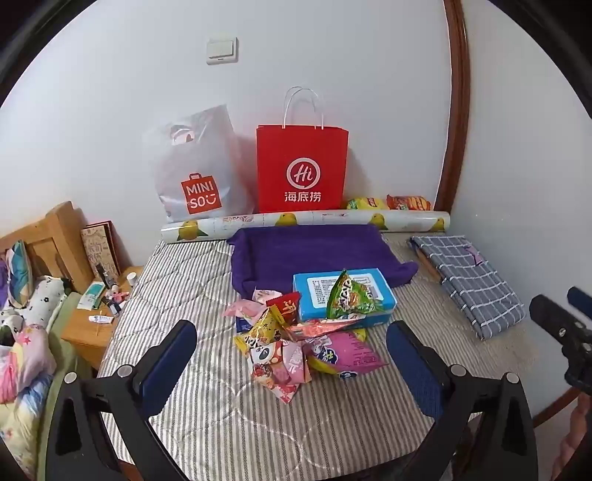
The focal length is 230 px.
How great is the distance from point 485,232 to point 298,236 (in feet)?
2.128

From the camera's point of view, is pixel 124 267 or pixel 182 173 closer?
pixel 182 173

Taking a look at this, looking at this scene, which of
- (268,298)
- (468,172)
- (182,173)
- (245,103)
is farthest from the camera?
(468,172)

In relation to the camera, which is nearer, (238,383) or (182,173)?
(238,383)

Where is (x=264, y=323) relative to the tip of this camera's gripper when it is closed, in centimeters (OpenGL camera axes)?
(-3.7, -5.6, -17.0)

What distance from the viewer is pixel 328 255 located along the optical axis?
524 millimetres

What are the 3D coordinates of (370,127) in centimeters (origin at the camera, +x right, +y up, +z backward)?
(24.5, 40.7, -59.8)

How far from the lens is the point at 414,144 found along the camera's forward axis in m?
0.639

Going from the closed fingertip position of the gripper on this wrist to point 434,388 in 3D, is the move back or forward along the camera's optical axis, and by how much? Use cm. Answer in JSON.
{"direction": "back", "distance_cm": 7.1}

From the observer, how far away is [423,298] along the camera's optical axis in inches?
16.19

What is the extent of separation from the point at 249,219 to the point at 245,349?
32.9 cm

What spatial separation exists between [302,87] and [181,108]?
35.0 cm

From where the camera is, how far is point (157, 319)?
1.166 ft

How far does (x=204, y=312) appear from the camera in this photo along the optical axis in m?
0.377

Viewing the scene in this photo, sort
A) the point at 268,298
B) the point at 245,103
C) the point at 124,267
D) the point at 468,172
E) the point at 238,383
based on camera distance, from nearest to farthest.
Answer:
the point at 238,383 < the point at 268,298 < the point at 245,103 < the point at 468,172 < the point at 124,267

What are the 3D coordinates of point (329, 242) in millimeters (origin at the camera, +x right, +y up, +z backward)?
(93, 36, -562)

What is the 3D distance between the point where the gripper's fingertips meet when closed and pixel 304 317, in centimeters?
19.6

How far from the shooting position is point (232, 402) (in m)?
0.250

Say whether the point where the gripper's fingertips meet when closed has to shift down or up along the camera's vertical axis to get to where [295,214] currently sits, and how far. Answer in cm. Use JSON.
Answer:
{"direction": "up", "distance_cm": 14.0}

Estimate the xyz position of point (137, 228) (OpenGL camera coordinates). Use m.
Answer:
(-0.556, 0.103, -0.676)

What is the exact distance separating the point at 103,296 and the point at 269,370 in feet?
2.376

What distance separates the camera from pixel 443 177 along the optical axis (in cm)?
70.4

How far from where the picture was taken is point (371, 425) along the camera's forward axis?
0.729ft

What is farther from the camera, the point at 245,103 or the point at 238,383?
the point at 245,103

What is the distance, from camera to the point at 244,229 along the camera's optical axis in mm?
538

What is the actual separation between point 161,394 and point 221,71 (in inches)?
27.48

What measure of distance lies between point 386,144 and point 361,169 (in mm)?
127
